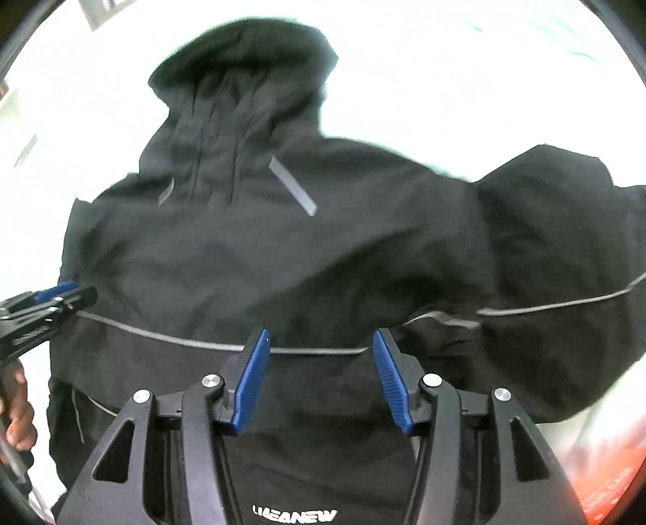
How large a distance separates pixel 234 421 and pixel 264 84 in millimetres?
368

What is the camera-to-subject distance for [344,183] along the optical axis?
0.219 m

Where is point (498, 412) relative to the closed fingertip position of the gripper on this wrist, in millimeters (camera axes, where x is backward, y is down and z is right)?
(73, 9, 56)

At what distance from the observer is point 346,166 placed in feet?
0.710

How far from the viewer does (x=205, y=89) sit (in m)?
0.250

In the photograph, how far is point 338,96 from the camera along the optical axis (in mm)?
341

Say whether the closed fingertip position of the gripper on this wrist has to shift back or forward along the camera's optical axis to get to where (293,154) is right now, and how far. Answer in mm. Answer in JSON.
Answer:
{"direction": "forward", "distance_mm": 92}

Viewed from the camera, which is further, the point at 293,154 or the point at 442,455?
the point at 293,154

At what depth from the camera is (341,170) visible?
8.57 inches

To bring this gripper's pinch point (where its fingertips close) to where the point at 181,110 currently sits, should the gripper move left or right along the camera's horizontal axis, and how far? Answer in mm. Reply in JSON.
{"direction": "left", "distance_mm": 195}

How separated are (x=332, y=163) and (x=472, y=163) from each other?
222 millimetres

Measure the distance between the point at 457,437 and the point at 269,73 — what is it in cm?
40.9

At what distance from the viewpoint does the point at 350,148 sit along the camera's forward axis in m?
0.215

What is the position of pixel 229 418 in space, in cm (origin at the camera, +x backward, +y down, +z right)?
(-6.5, 4.6, -3.0)

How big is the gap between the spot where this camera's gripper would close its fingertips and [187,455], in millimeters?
93

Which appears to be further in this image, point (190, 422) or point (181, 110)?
point (181, 110)

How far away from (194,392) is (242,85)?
36.1cm

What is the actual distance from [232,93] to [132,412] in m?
0.356

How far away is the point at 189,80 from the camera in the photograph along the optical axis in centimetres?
23.9

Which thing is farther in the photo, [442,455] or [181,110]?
[181,110]

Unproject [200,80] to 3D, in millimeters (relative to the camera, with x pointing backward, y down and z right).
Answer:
(-248, -279, -179)

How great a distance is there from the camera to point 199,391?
70 millimetres

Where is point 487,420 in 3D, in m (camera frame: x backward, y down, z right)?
(-0.060, 0.051, 0.057)

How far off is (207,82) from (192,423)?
39.0 centimetres

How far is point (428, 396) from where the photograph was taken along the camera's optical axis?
72mm
